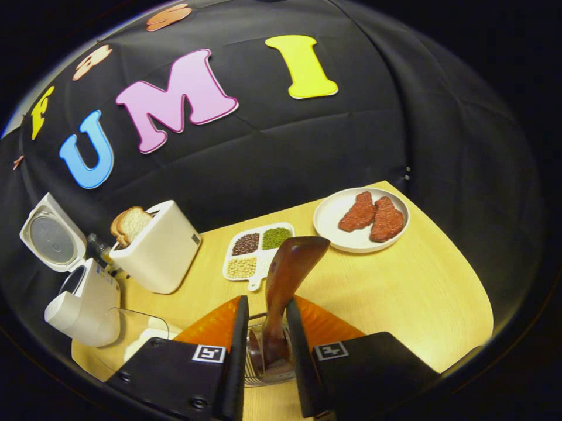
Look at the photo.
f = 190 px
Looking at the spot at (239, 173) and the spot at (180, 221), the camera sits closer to the spot at (180, 221).
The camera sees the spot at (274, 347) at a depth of 11 centimeters.
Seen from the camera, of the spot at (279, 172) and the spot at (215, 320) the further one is the spot at (279, 172).
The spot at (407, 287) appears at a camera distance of 21 centimeters.
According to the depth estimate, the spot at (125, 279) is 43 centimeters from the camera.
